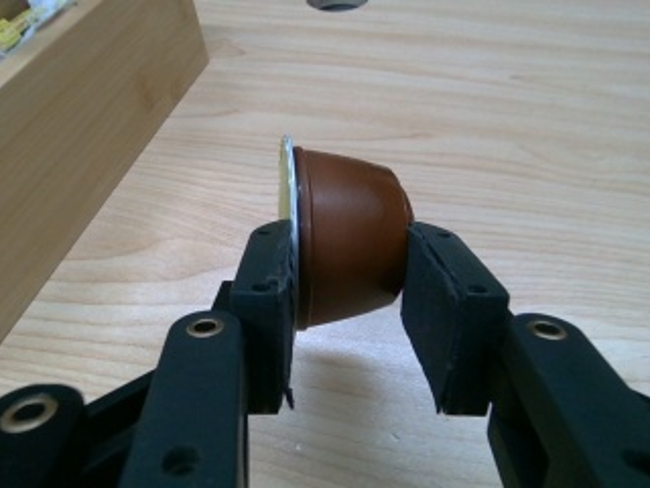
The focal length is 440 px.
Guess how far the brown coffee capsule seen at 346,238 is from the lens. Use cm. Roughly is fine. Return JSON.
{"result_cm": 9}
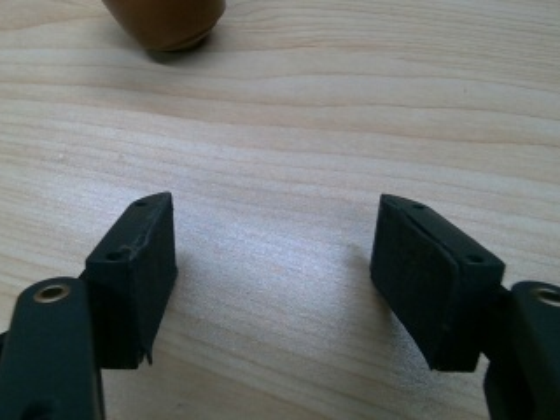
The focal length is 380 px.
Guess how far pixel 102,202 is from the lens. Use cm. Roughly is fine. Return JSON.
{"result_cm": 11}
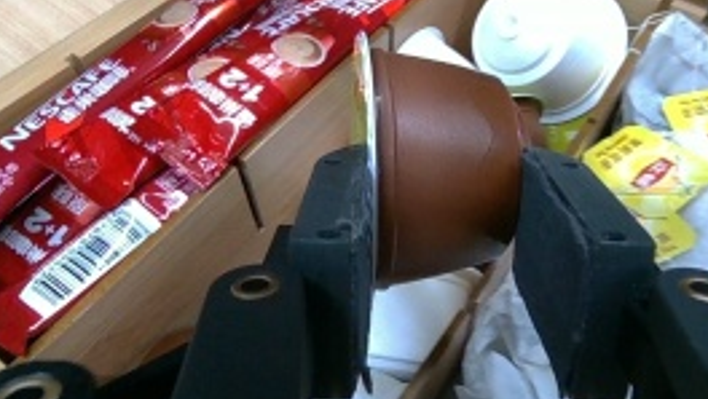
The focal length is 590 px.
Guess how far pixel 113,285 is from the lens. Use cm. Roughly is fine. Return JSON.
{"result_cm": 14}
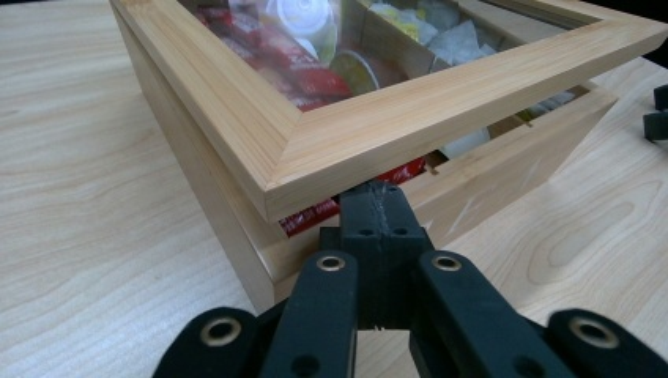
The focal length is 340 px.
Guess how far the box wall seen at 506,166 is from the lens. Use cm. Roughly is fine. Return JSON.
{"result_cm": 16}
